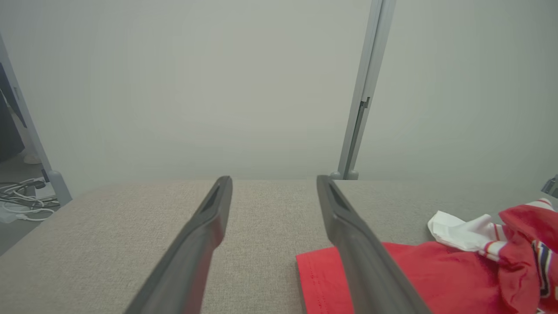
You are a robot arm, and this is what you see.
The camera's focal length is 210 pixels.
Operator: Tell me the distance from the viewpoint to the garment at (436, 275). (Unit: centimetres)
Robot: 21.3 cm
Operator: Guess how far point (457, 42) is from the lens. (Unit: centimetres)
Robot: 61.8 cm
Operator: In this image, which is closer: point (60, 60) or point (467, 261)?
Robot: Point (467, 261)
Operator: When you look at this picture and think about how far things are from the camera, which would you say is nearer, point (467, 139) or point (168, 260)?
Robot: Point (168, 260)
